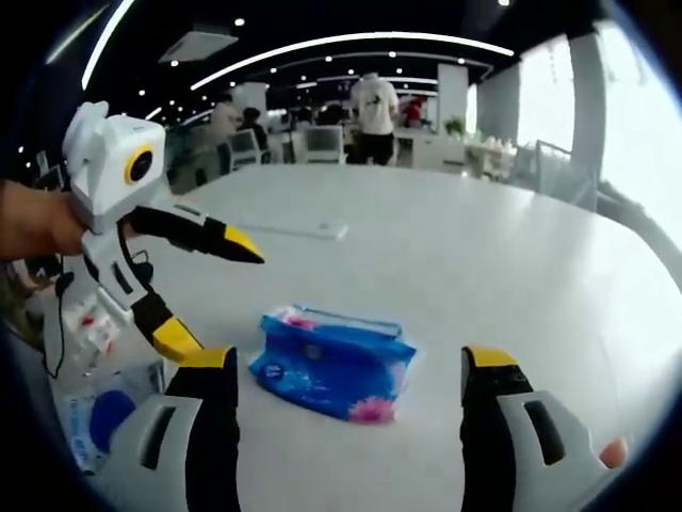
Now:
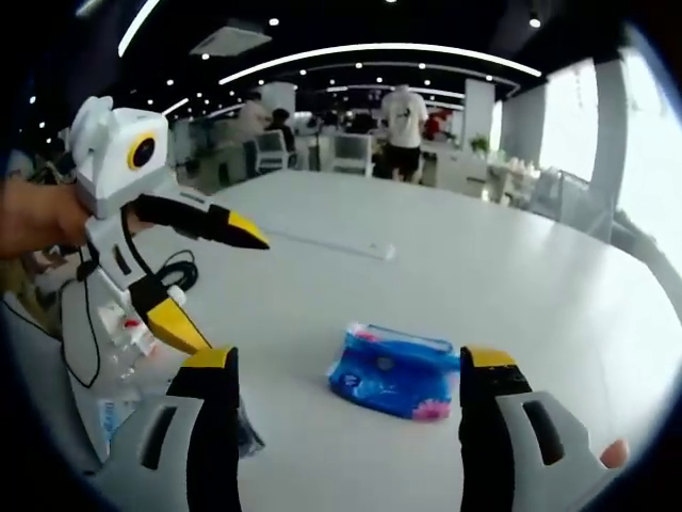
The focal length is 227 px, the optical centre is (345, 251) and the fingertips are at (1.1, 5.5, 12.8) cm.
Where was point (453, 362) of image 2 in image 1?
[399, 349]
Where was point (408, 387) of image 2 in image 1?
[344, 381]
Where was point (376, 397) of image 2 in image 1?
[304, 392]
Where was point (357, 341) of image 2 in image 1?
[281, 327]
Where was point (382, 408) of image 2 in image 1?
[312, 405]
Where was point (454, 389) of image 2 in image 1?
[402, 384]
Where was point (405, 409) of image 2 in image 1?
[340, 408]
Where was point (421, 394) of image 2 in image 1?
[360, 389]
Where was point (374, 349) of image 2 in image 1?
[302, 335]
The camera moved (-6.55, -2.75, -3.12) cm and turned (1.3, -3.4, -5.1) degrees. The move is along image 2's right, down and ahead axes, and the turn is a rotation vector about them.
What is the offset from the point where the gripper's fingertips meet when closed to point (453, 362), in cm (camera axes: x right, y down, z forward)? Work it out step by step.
In image 1: (399, 349)
Lens distortion: too large to triangulate
Depth ≈ 18.8 cm
Right of the camera ≈ 10.8 cm
Down from the camera ≈ 11.0 cm
Offset = (right, down, depth) - fingertips = (10.8, 11.0, 18.8) - (1.1, 5.5, 12.8) = (9.7, 5.5, 6.0) cm
Between the fingers? no
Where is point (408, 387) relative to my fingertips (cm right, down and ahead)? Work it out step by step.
In image 1: (344, 381)
Lens distortion: too large to triangulate
Depth ≈ 19.4 cm
Right of the camera ≈ 6.4 cm
Down from the camera ≈ 13.9 cm
Offset = (right, down, depth) - fingertips = (6.4, 13.9, 19.4) - (1.1, 5.5, 12.8) = (5.3, 8.4, 6.6) cm
Between the fingers? no
